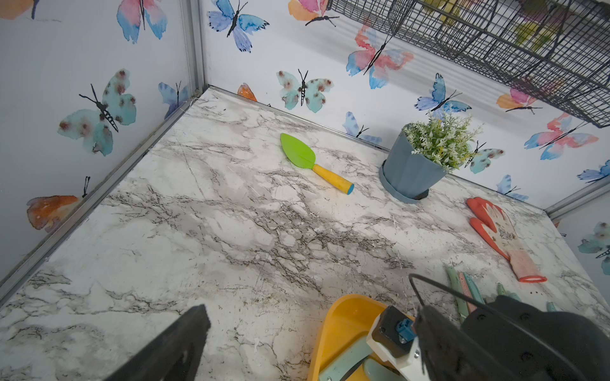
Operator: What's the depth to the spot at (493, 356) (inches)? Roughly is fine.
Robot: 5 inches
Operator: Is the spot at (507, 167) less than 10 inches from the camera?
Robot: No
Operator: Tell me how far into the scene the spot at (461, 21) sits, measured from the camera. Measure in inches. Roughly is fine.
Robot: 15 inches
